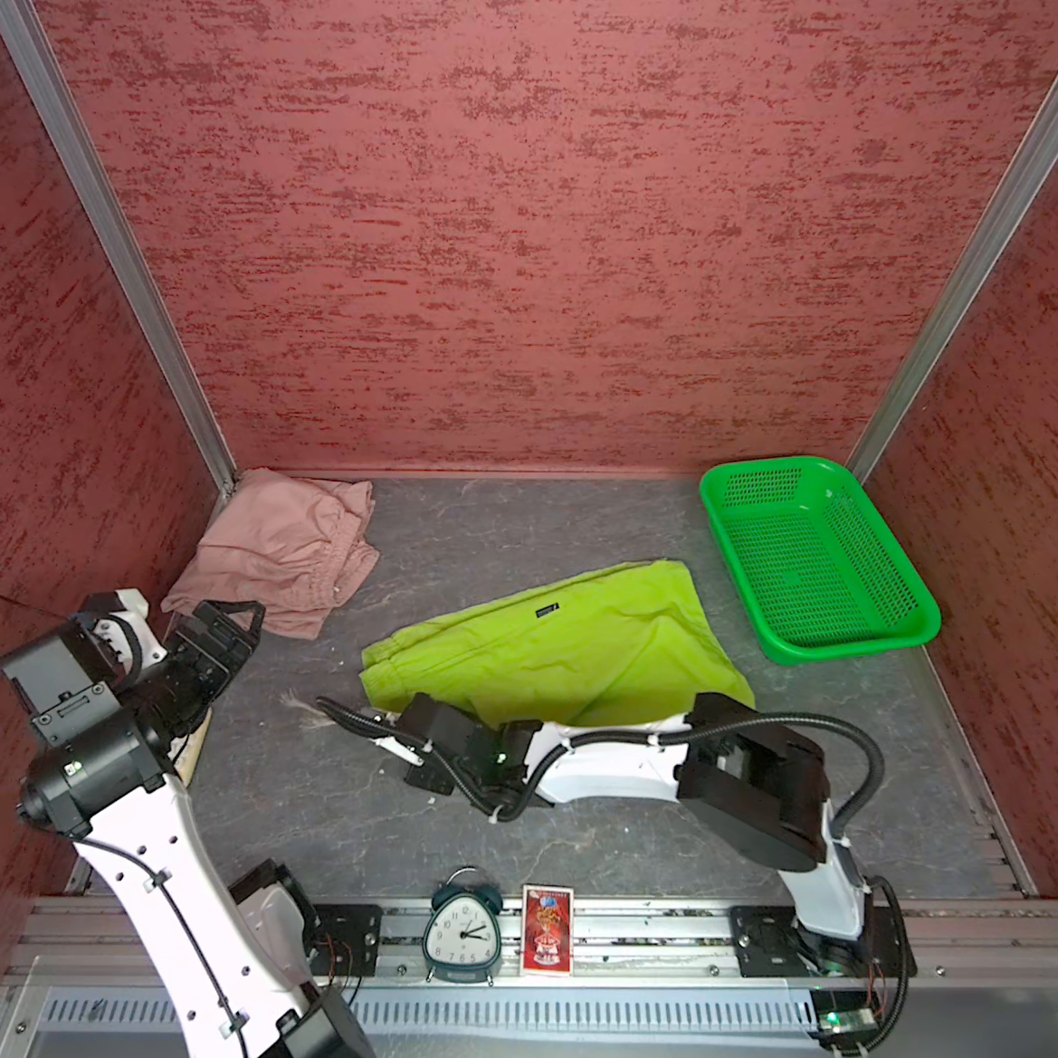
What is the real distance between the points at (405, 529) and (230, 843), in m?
0.545
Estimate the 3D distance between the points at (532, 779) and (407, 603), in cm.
50.5
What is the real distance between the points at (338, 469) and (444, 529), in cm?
27.0
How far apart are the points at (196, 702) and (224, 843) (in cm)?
34.4
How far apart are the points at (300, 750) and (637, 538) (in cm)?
63.7
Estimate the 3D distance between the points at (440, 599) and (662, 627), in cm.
35.5
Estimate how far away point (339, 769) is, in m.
0.891
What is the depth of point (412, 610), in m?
1.045
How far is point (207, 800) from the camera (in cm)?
86.3
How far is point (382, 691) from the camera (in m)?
0.920
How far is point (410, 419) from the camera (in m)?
1.166
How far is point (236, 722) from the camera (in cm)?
92.9
